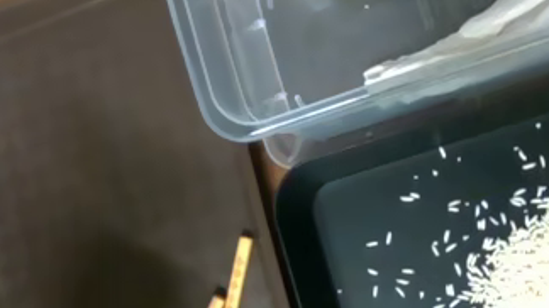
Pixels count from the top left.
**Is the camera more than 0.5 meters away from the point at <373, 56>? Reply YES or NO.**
NO

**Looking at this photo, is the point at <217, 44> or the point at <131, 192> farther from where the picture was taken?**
point at <131, 192>

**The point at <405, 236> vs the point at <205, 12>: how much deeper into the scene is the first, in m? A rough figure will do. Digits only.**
0.04

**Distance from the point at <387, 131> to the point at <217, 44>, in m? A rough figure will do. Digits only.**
0.10

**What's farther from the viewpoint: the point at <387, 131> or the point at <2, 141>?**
point at <2, 141>

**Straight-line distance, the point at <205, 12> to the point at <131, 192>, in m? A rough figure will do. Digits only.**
0.14

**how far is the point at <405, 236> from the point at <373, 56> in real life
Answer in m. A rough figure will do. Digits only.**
0.10

